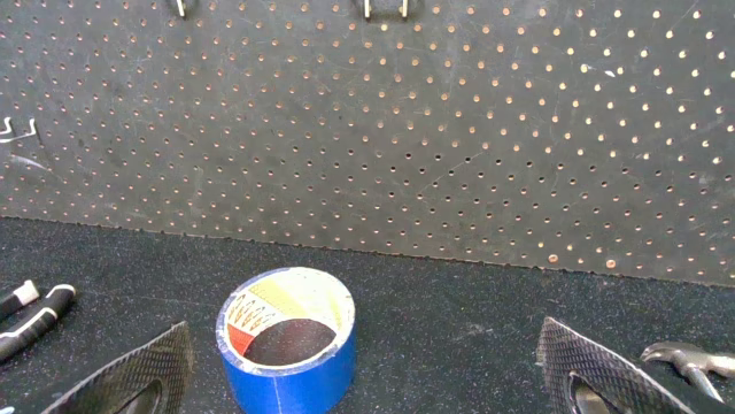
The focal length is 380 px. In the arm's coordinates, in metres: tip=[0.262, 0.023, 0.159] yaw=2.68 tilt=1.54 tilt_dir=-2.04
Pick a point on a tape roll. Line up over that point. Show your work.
Tape roll: at (287, 338)
Where the gripper would land: below the picture
Offset right in the picture ≈ -0.058 m
Offset up in the picture ≈ 0.126 m
Picture right, in the arm's axes = (cos(yaw), sin(yaw)) = (cos(2.68), sin(2.68)) = (-0.895, 0.445)
Picture up, in the arm's axes = (-sin(yaw), cos(yaw)) = (-0.445, -0.895)
Move = offset right × picture right + offset up × picture up = -0.058 × (-0.895, 0.445) + 0.126 × (-0.445, -0.895) = (-0.004, -0.139) m
Goal = tip + move = (0.262, 0.023) + (-0.004, -0.139) = (0.258, -0.116) m
Distance to move = √((-0.004)² + (-0.139)²) = 0.139 m
Lined up already (within 0.02 m)? 0.139 ≥ 0.02, so no
